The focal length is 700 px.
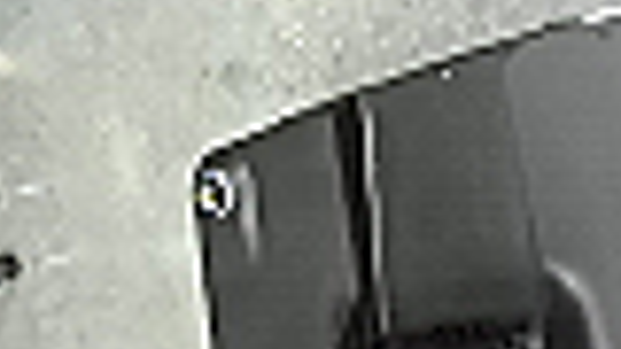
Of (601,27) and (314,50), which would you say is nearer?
(601,27)

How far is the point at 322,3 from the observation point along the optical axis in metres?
1.012

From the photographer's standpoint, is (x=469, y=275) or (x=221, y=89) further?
(x=221, y=89)

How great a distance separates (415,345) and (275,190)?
221 mm

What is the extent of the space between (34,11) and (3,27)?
12.0 cm

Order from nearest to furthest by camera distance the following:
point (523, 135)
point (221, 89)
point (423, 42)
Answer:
point (523, 135) → point (423, 42) → point (221, 89)

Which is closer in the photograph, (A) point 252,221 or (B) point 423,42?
(A) point 252,221

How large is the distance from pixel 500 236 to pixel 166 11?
0.824 meters

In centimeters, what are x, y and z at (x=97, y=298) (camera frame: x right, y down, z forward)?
(-41.2, 24.4, 149.1)

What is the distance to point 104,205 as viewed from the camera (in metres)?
1.425

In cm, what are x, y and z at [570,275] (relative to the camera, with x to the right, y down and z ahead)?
(19.8, 7.8, 51.7)

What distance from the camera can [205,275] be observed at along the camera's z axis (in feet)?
2.707

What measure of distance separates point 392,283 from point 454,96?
189 mm

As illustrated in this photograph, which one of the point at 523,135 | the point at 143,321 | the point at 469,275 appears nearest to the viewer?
the point at 523,135

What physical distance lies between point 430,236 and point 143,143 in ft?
2.608

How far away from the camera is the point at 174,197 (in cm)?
128.9

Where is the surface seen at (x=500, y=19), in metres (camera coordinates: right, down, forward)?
(0.235, -0.193, 0.836)

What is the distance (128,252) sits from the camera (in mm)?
1400

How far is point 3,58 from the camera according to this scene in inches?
62.12

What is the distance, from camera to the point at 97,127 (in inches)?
55.35

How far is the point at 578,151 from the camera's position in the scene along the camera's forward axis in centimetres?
51.5

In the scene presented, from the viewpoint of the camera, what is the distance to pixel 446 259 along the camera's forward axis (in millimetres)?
634

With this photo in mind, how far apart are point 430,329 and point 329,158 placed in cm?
19.0
